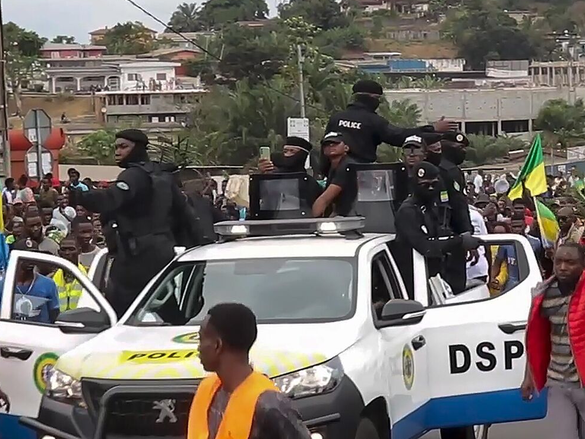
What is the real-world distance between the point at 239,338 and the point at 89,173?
4523cm

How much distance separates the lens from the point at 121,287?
390 inches

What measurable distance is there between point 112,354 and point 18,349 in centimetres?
156

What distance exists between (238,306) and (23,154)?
27744 mm

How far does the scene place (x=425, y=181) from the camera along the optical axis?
393 inches

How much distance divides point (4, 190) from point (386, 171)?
13.6 metres

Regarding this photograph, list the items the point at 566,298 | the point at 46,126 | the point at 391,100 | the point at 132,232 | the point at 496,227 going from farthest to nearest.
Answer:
the point at 391,100 > the point at 46,126 > the point at 496,227 > the point at 132,232 > the point at 566,298

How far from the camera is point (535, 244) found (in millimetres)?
15461

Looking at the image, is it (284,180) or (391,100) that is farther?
(391,100)

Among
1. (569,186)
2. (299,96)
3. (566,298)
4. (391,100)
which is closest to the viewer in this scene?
(566,298)

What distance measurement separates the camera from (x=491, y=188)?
3118 centimetres

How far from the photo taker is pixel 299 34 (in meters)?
72.4

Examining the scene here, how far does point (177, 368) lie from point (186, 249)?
8.87 feet

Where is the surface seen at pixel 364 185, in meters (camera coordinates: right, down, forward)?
(0.54, -0.25, 10.22)

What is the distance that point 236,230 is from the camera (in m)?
9.18

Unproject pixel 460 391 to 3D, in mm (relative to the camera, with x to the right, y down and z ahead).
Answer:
(1064, 1087, 8730)

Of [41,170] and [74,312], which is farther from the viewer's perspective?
[41,170]

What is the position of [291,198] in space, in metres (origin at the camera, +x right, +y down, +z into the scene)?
(-0.01, -0.16, 10.52)

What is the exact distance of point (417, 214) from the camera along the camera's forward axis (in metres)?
9.43

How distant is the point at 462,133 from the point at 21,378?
4.88 metres

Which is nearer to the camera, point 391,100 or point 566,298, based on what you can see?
point 566,298

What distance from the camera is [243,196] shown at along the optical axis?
75.1ft

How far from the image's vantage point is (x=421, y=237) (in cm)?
936
